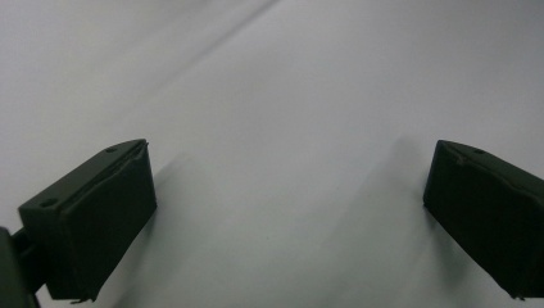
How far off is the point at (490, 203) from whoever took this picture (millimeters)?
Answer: 63 millimeters.
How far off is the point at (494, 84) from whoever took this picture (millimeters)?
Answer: 120 millimeters.
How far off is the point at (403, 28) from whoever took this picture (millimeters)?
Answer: 132 millimeters.
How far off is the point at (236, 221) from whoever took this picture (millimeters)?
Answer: 96 millimeters.
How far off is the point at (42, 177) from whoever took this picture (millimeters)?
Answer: 101 millimeters.
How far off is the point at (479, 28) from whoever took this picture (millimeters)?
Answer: 132 millimeters.
